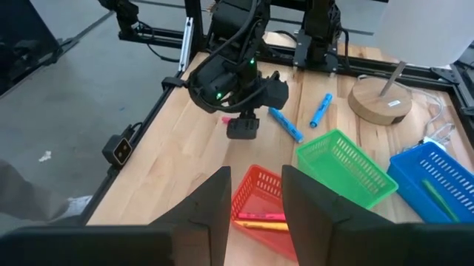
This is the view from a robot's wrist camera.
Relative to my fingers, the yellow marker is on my right.
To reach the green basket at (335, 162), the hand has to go right.
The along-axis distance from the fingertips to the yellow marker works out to 23 centimeters.
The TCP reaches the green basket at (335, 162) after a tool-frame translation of 20 centimeters to the right, 18 centimeters down and 35 centimeters forward.
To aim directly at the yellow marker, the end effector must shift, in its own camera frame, down.
